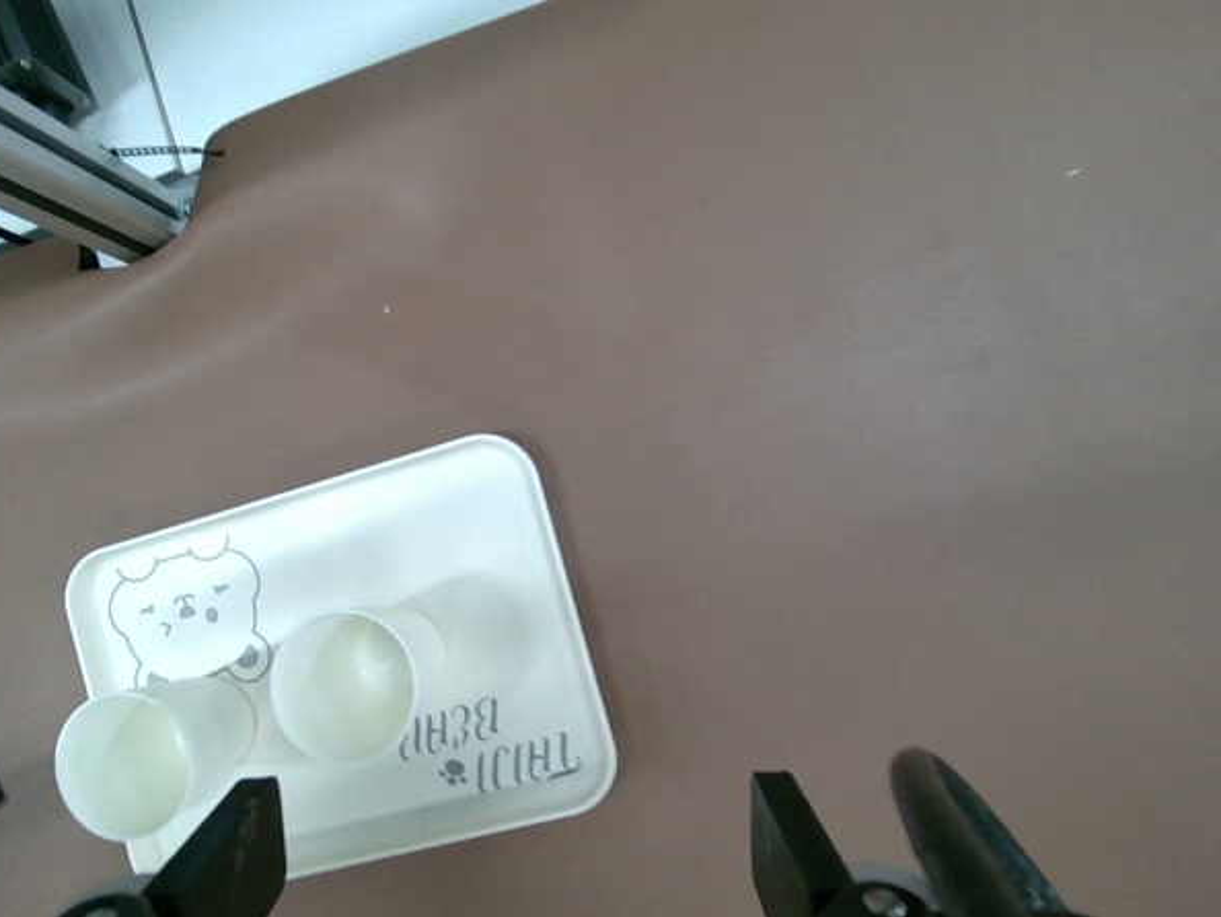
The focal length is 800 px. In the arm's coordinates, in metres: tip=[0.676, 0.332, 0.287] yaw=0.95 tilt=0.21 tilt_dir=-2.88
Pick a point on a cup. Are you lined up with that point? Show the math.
Cup: pixel (144, 755)
Where the gripper would land: (629, 610)
Error right in the image ≈ -0.249 m
Error up in the image ≈ -0.068 m
Image right, in the arm's axes = (cos(yaw), sin(yaw)) = (cos(0.95), sin(0.95)) = (0.582, 0.813)
Image up, in the arm's axes = (-sin(yaw), cos(yaw)) = (-0.813, 0.582)
Move = error right × image right + error up × image up = -0.249 × (0.582, 0.813) + (-0.068) × (-0.813, 0.582) = (-0.090, -0.242) m
Goal = tip + move = (0.676, 0.332) + (-0.090, -0.242) = (0.586, 0.090) m
Distance to move = √((-0.090)² + (-0.242)²) = 0.258 m
Lined up (within 0.02 m)? 0.258 ≥ 0.02, so no
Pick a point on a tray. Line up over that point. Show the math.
Tray: pixel (442, 533)
Where the gripper would land: (629, 610)
Error right in the image ≈ -0.107 m
Error up in the image ≈ 0.045 m
Image right, in the arm's axes = (cos(yaw), sin(yaw)) = (cos(0.95), sin(0.95)) = (0.582, 0.813)
Image up, in the arm's axes = (-sin(yaw), cos(yaw)) = (-0.813, 0.582)
Move = error right × image right + error up × image up = -0.107 × (0.582, 0.813) + 0.045 × (-0.813, 0.582) = (-0.099, -0.061) m
Goal = tip + move = (0.676, 0.332) + (-0.099, -0.061) = (0.577, 0.271) m
Distance to move = √((-0.099)² + (-0.061)²) = 0.116 m
Lined up before the move (within 0.02 m)? 0.116 ≥ 0.02, so no
